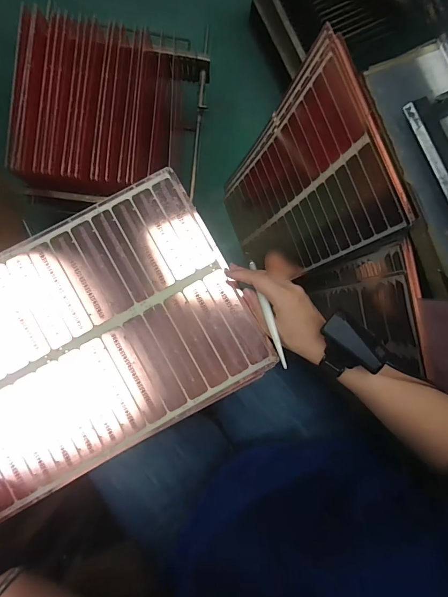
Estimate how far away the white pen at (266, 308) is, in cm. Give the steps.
Edges: (251, 261), (286, 368)
Actual size across the view ≈ 13.4 cm
Size in pixels = √((286 - 251)² + (368 - 261)²) = 113 px
Focal length ≈ 330 px
Depth = focal length × actual size / size in pixels = 330 × 13.4 / 113 = 39.1 cm
